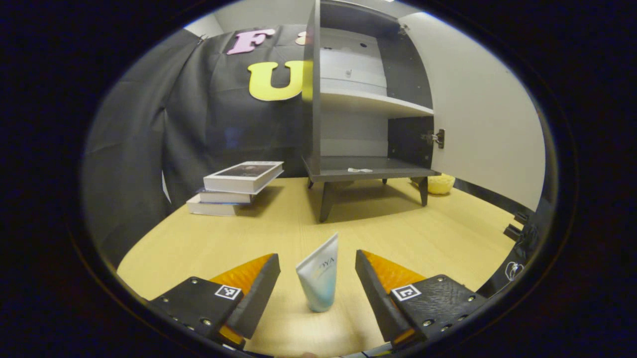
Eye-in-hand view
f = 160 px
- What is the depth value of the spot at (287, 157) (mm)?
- Approx. 826 millimetres.
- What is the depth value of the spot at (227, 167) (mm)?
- Approx. 765 millimetres.
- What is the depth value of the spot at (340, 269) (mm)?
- Approx. 242 millimetres.
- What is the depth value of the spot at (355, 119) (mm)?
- Approx. 568 millimetres.
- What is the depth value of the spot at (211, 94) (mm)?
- Approx. 618 millimetres.
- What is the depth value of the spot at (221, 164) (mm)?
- Approx. 751 millimetres.
